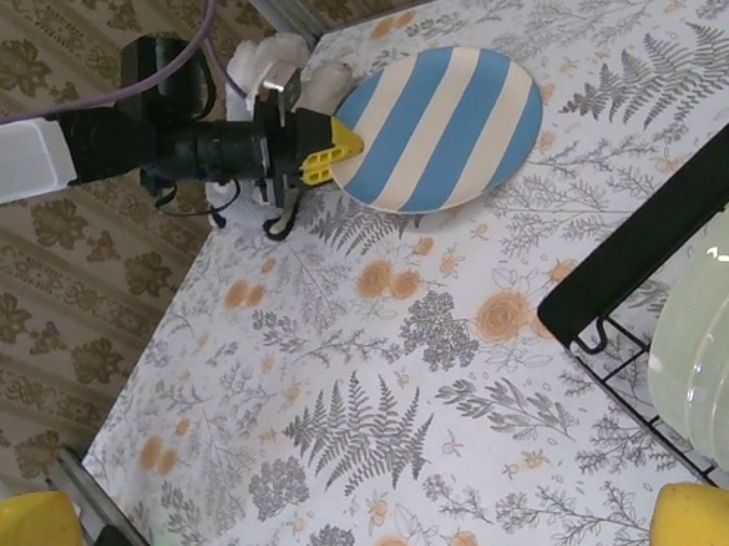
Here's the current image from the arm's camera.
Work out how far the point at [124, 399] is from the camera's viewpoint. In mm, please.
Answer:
733 mm
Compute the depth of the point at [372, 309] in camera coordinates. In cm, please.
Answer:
52.1 cm
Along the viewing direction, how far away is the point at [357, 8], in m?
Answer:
0.870 m
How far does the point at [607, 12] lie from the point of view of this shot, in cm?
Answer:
52.2 cm
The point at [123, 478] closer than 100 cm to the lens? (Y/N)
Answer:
Y
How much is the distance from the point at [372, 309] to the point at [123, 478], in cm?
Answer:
37.0 cm
